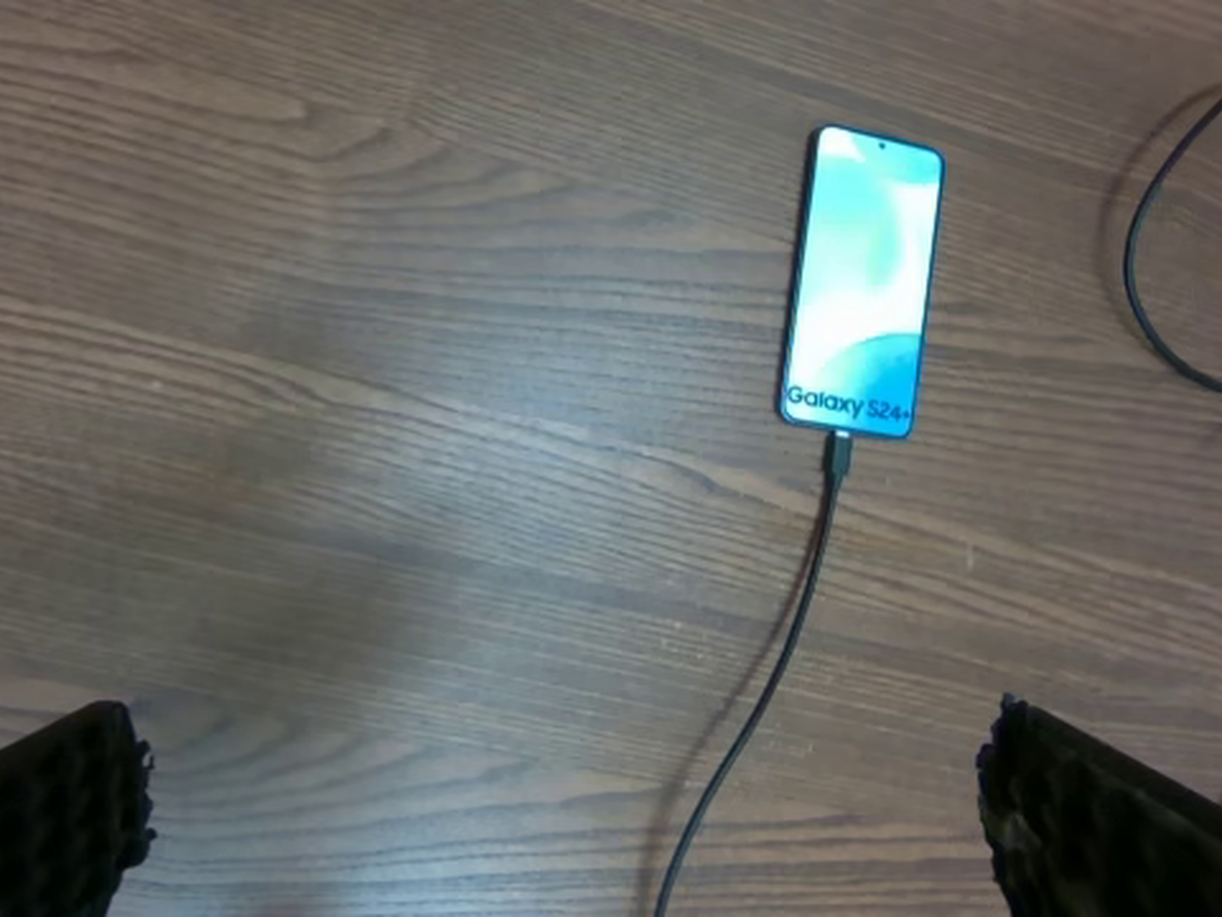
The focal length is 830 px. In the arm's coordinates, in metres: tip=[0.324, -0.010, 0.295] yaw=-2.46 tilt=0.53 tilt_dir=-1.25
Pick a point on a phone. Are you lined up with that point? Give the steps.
Phone: pixel (871, 215)
Spot straight below the gripper: (405, 554)
Offset right in the picture ~ 0.237 m
Offset up in the picture ~ 0.178 m
Picture right, in the arm's axes = (cos(yaw), sin(yaw)) = (cos(-2.46), sin(-2.46)) = (-0.777, -0.630)
Picture up, in the arm's axes = (-sin(yaw), cos(yaw)) = (0.630, -0.777)
Move = offset right * picture right + offset up * picture up = 0.237 * (-0.777, -0.630) + 0.178 * (0.630, -0.777) = (-0.072, -0.288) m
New position = tip + move = (0.324, -0.010) + (-0.072, -0.288) = (0.252, -0.298) m
Distance to move = sqrt((-0.072)**2 + (-0.288)**2) = 0.297 m
Lined up (within 0.02 m)? 0.297 >= 0.02, so no
